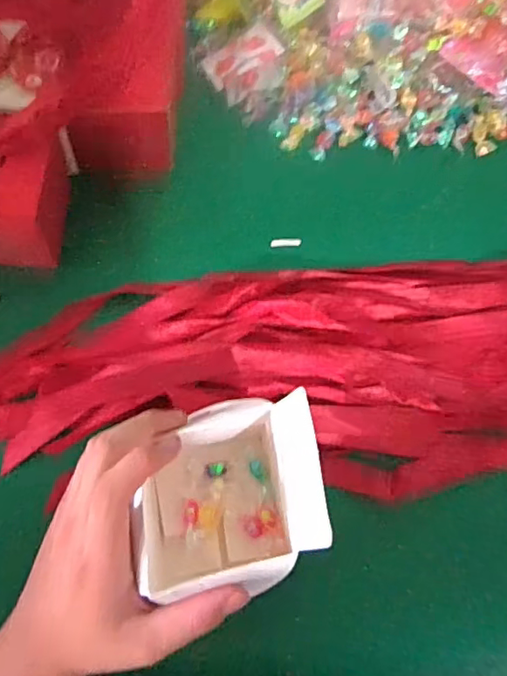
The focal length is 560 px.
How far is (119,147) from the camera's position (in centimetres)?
44.1

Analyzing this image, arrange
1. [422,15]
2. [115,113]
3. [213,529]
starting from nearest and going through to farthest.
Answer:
[213,529] → [115,113] → [422,15]

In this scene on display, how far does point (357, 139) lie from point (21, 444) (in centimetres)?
37.8

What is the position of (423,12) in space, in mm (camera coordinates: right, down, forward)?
(144, -282, 482)

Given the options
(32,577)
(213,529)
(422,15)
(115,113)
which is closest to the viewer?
(32,577)

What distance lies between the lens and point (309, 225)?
1.705 feet

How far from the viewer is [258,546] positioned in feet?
1.25

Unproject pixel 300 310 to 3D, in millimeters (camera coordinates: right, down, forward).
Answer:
(32, -23, 421)

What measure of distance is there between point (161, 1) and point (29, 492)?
0.38m

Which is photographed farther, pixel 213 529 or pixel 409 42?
pixel 409 42

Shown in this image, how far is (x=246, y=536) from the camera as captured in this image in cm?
38.2

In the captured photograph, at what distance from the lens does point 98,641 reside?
0.30 meters

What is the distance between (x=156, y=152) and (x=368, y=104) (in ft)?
0.66

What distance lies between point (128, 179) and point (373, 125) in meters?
0.22

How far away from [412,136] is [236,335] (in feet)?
0.85

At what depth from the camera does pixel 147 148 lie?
1.492 ft

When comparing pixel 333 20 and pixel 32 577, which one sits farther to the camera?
pixel 333 20

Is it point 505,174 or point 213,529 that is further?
point 505,174

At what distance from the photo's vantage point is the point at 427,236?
522 millimetres

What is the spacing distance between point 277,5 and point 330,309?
29.0 centimetres

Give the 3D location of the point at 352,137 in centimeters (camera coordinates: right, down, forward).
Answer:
(8.6, -18.1, 49.9)

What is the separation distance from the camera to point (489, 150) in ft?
1.70

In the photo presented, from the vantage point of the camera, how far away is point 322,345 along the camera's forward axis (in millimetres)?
417
